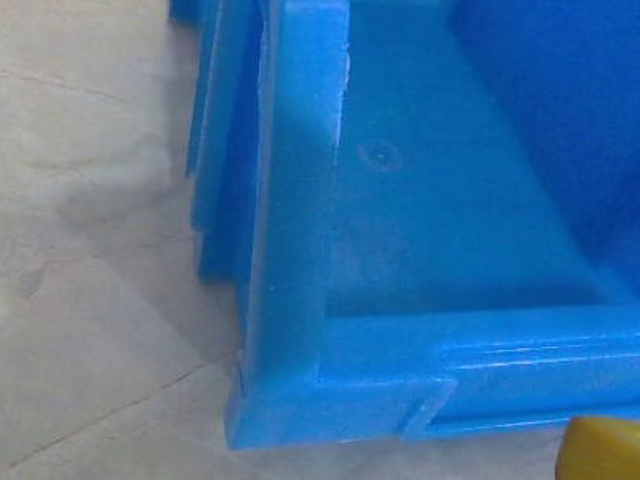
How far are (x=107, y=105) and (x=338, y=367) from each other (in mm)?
153

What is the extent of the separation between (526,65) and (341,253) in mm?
126

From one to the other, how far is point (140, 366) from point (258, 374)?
65mm

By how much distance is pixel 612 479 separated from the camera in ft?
0.286

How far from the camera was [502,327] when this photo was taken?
0.131m

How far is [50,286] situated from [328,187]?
0.109 metres

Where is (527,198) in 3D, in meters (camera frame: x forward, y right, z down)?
(0.245, 0.078, -0.016)

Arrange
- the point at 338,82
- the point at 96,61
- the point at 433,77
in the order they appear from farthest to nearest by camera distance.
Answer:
the point at 433,77 > the point at 96,61 > the point at 338,82

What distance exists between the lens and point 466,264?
216 mm

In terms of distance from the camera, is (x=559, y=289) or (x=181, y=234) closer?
(x=181, y=234)

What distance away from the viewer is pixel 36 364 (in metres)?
0.156

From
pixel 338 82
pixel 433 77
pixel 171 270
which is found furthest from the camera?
pixel 433 77

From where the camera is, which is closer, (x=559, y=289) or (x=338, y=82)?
(x=338, y=82)

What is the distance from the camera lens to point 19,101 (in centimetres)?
21.3

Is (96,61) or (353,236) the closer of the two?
(353,236)

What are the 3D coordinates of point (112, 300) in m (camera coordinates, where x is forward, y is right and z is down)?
(0.174, -0.060, 0.018)

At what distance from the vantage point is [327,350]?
4.68 inches

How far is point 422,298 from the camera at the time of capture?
7.94 inches

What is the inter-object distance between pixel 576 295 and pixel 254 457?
12.4 centimetres

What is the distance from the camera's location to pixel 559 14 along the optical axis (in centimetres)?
24.8

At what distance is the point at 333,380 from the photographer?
4.59 inches

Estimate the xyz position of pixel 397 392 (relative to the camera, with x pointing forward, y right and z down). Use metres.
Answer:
(0.125, 0.015, 0.030)

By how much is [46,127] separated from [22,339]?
85mm
